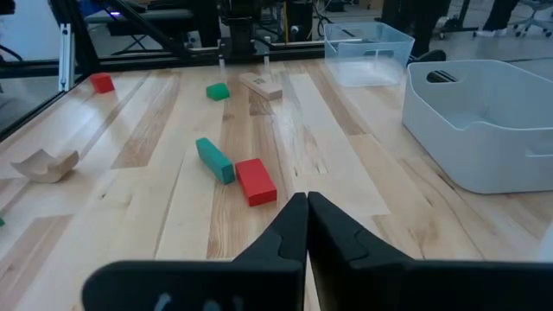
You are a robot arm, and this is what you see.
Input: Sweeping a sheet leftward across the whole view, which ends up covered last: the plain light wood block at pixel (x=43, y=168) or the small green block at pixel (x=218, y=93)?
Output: The plain light wood block
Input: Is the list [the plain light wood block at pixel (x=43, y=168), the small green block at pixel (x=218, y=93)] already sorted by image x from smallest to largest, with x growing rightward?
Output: Yes
